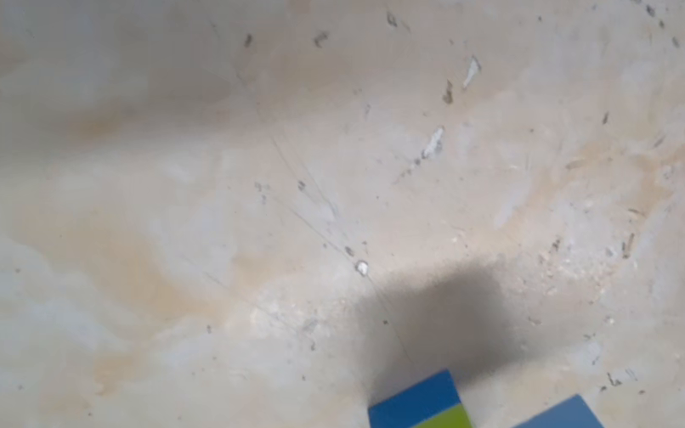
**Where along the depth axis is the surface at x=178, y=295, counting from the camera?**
Approx. 0.178 m.

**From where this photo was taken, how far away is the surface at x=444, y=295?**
Approx. 0.184 m.

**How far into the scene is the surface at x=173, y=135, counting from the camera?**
Approx. 0.163 m.

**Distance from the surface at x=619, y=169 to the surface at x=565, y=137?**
Approx. 0.021 m.

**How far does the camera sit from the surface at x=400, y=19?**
Approx. 0.157 m.

